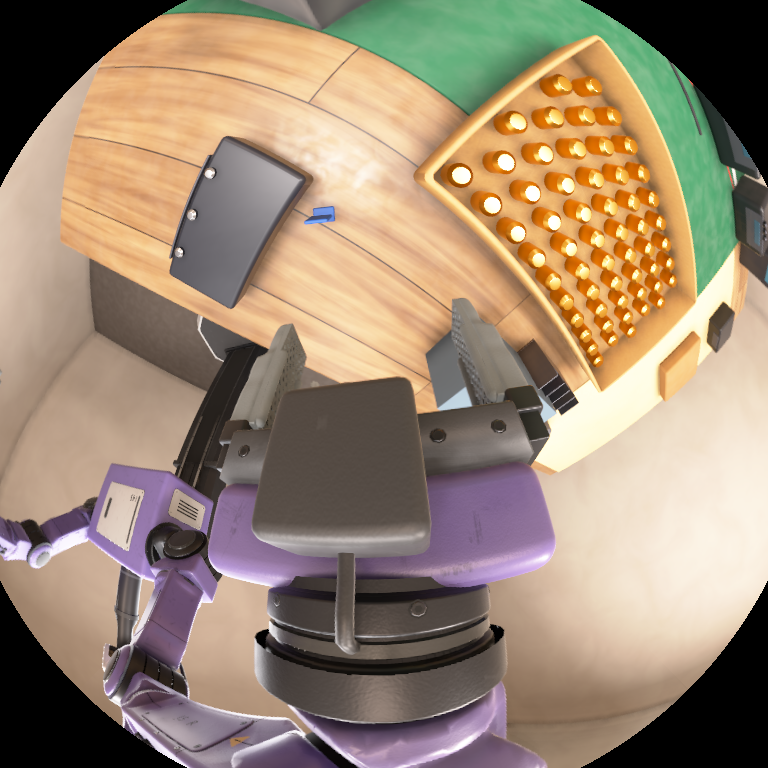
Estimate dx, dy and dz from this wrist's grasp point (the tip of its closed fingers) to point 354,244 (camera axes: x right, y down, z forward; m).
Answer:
(-0.035, -0.162, 0.172)

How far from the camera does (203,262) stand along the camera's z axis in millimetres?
269

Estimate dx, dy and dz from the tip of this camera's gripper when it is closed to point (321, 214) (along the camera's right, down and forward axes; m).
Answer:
(-0.077, -0.191, 0.133)

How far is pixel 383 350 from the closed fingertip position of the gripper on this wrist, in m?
0.313

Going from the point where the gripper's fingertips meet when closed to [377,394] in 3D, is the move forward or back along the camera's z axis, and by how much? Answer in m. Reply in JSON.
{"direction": "back", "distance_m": 0.101}

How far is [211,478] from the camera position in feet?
1.965

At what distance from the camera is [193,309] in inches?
14.68

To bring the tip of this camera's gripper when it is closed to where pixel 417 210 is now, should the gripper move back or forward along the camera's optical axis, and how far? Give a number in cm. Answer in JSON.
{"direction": "forward", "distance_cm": 13.9}

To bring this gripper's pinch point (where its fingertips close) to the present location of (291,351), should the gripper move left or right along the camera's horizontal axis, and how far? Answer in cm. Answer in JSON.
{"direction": "left", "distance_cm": 4.7}

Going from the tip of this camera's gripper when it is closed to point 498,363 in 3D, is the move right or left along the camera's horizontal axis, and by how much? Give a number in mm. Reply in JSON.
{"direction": "right", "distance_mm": 52}

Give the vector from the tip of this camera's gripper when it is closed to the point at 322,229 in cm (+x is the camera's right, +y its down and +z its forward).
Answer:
(-7.8, -17.9, 15.3)

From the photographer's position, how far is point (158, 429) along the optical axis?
3.903 ft

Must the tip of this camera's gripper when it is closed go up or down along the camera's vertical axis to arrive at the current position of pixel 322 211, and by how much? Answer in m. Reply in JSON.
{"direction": "up", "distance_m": 0.194}

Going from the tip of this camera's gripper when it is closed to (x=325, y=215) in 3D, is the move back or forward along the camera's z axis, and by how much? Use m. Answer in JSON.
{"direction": "forward", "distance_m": 0.114}

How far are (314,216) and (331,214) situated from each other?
0.101 ft

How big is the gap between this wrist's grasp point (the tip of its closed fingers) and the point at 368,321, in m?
0.276

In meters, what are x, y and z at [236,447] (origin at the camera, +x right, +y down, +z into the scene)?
(-0.049, 0.021, 0.076)

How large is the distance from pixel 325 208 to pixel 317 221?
0.055m

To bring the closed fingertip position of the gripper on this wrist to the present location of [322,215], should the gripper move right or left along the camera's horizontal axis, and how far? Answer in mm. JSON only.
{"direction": "left", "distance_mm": 70}

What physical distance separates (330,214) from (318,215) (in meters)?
0.016
